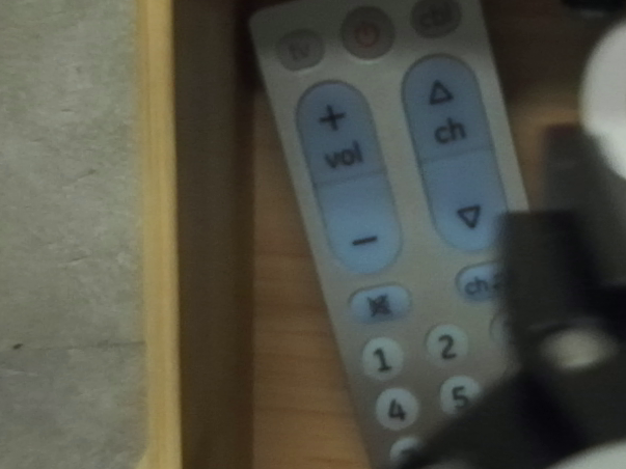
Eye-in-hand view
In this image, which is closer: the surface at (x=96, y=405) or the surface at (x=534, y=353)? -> surface at (x=534, y=353)
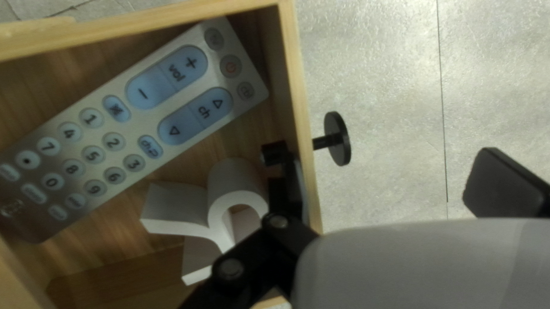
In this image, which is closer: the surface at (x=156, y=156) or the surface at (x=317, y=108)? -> surface at (x=156, y=156)
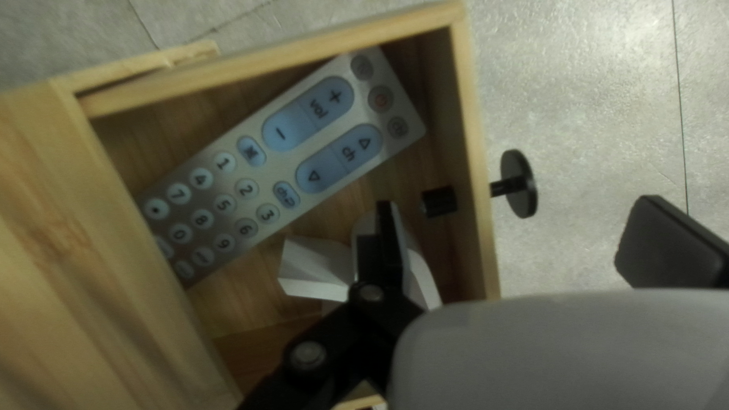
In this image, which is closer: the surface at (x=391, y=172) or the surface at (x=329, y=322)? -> surface at (x=329, y=322)
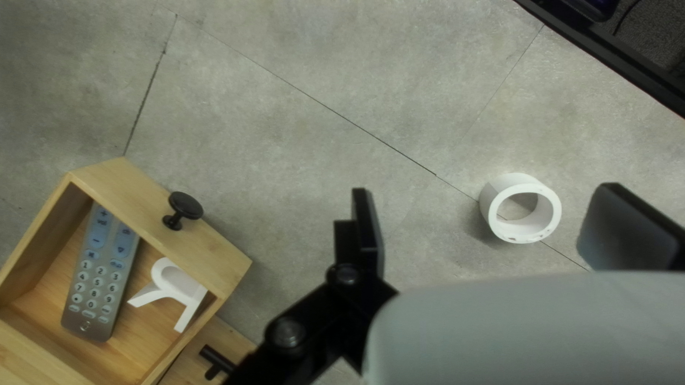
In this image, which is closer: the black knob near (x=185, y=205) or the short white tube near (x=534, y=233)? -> black knob
